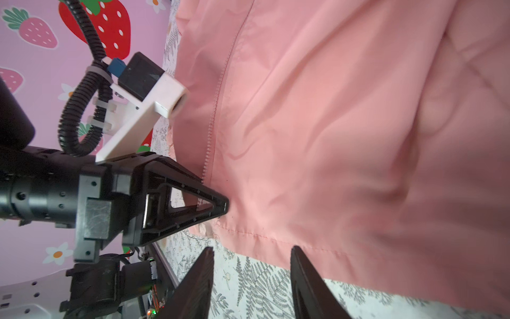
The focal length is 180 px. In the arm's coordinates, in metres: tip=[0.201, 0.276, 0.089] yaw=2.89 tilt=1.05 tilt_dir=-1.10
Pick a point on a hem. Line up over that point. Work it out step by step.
Hem: pixel (275, 242)
Going straight down, the gripper lands at: (317, 240)
Gap right in the image ≈ -0.039 m
Gap up in the image ≈ -0.006 m
Image right, in the arm's axes = (cos(yaw), sin(yaw)) = (cos(2.89), sin(2.89)) = (-0.969, 0.249)
Image up, in the arm's axes = (-sin(yaw), cos(yaw)) = (-0.249, -0.969)
Move = gap right * image right + gap up * image up = -0.039 * (-0.969, 0.249) + (-0.006) * (-0.249, -0.969) = (0.039, -0.004) m
New position = tip + move = (0.201, 0.276) + (0.039, -0.004) = (0.240, 0.272) m
Length of the move = sqrt(0.039^2 + (-0.004)^2) = 0.039 m
Already lined up (within 0.02 m)? 0.039 >= 0.02, so no
